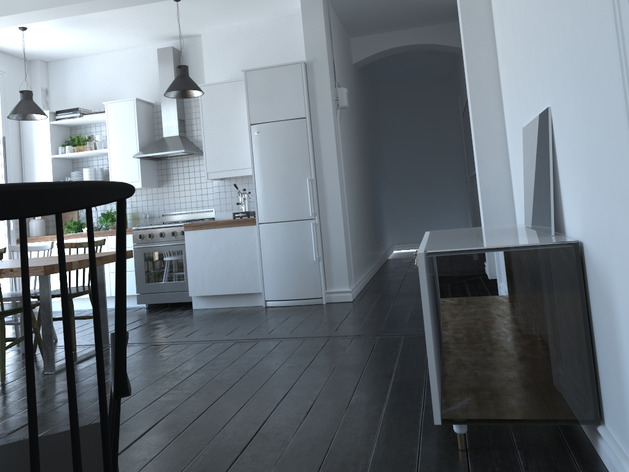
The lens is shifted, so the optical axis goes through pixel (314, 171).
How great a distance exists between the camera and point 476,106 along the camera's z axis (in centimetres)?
358

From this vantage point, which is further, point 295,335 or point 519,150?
point 295,335

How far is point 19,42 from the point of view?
6185 mm

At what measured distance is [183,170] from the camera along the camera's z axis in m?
6.48

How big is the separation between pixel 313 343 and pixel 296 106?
95.6 inches

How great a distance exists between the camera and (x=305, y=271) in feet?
17.1

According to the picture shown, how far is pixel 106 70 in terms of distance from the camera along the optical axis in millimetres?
6785

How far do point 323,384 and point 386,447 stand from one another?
0.83 meters

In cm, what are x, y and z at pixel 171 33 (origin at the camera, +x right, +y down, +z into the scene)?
(-167, -162, 634)

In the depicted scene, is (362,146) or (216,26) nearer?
(216,26)

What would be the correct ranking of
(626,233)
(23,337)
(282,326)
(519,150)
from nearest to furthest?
(626,233) < (519,150) < (23,337) < (282,326)

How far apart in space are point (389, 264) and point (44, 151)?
4821 mm

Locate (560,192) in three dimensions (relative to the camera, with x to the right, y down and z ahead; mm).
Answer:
(960, 83, 2110)

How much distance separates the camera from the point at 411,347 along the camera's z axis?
134 inches

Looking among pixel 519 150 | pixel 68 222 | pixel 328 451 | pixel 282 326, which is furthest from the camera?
pixel 68 222

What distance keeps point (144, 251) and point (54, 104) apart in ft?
8.32

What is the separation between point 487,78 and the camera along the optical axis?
11.7ft

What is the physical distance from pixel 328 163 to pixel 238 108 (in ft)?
4.05

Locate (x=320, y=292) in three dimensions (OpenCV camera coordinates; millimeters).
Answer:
(62, 1162, 5183)

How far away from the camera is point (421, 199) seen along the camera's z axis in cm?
980

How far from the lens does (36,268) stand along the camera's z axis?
344 centimetres

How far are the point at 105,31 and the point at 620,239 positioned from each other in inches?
231

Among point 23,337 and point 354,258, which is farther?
point 354,258
